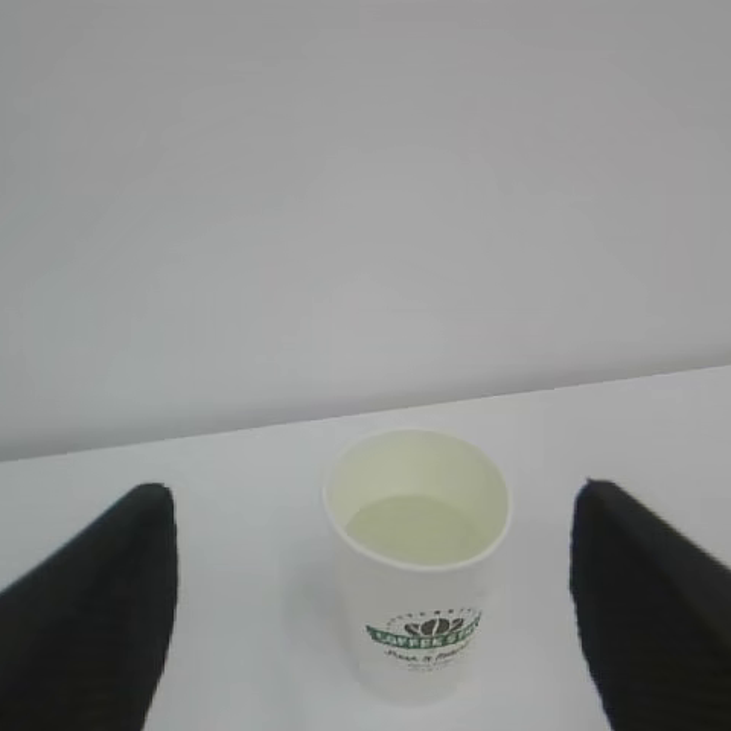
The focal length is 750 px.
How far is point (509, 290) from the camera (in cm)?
54.6
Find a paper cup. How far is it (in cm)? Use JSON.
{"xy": [414, 608], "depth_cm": 31.1}
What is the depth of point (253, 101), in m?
0.429
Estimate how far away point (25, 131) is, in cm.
41.2
